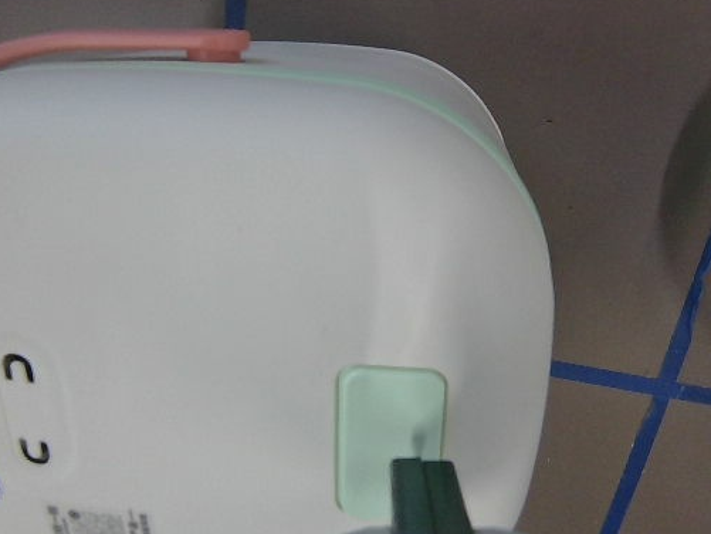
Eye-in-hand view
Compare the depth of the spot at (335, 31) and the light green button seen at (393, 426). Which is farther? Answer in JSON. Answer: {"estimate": "spot at (335, 31)"}
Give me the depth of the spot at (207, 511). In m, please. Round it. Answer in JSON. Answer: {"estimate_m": 0.18}
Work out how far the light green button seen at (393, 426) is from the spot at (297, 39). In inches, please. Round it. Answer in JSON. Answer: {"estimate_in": 8}
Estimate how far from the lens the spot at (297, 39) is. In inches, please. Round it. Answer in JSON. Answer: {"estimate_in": 12}
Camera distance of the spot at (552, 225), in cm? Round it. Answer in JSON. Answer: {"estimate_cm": 32}
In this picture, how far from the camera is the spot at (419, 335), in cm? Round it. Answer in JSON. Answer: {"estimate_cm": 15}
